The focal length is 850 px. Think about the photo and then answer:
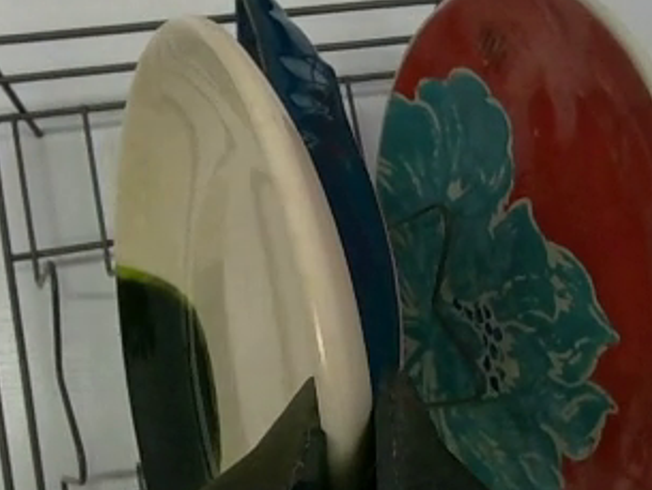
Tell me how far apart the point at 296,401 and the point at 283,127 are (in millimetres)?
46

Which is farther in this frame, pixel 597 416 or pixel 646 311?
pixel 597 416

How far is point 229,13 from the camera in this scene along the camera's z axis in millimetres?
425

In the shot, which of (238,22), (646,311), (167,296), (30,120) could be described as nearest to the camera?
(167,296)

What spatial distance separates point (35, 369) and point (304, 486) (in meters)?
0.31

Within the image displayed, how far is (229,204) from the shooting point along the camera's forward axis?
0.596ft

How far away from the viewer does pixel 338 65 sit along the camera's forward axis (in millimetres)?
425

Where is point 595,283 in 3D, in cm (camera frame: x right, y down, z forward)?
(8.8, 1.2, 26.9)

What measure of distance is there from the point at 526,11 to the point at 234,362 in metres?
0.15

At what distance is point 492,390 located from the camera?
337mm

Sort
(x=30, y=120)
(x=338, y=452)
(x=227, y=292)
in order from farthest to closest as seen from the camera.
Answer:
1. (x=30, y=120)
2. (x=227, y=292)
3. (x=338, y=452)

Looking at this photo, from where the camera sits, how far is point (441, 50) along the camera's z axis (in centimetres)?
32.4

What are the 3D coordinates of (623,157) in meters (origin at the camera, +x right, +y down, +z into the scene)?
(0.087, -0.026, 0.242)

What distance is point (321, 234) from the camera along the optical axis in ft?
0.43

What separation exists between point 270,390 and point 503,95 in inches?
6.63

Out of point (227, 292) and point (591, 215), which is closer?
point (227, 292)

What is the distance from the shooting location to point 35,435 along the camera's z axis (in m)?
0.38

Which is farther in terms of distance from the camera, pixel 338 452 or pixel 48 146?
pixel 48 146

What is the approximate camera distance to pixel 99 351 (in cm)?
38.7

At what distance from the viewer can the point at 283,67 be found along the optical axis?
28.2 centimetres

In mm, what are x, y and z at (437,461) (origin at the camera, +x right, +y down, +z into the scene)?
(13, 26, 100)

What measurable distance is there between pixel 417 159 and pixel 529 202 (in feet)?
0.24

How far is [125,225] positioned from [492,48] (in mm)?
149
